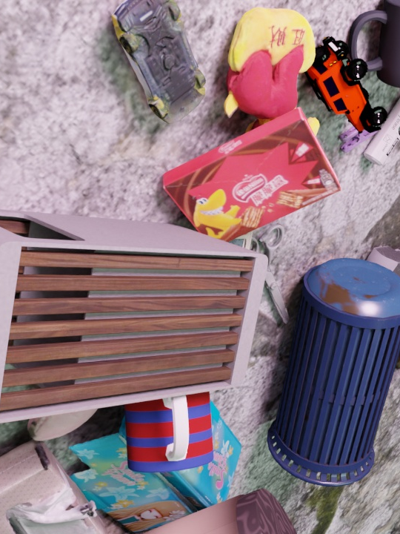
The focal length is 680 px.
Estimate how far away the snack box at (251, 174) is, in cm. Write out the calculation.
Endpoints: (184, 215), (321, 147)
Physical span ~ 13.4 cm
Span in the image = sqrt((321 - 184)**2 + (215 - 147)**2) = 153 px
Distance = focal length * physical span / span in the image = 680 * 13.4 / 153 = 59.6 cm
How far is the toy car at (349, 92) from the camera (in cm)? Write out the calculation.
Endpoints: (315, 51), (386, 119)
Physical span ~ 9.3 cm
Span in the image = sqrt((386 - 315)**2 + (119 - 51)**2) = 98 px
Distance = focal length * physical span / span in the image = 680 * 9.3 / 98 = 64.5 cm
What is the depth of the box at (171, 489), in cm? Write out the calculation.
Endpoints: (85, 496), (235, 436)
Physical span ~ 17.3 cm
Span in the image = sqrt((235 - 85)**2 + (496 - 436)**2) = 162 px
Distance = focal length * physical span / span in the image = 680 * 17.3 / 162 = 72.6 cm
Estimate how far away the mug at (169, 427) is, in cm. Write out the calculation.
Endpoints: (125, 431), (212, 432)
Physical span ~ 7.4 cm
Span in the image = sqrt((212 - 125)**2 + (432 - 431)**2) = 87 px
Distance = focal length * physical span / span in the image = 680 * 7.4 / 87 = 57.8 cm
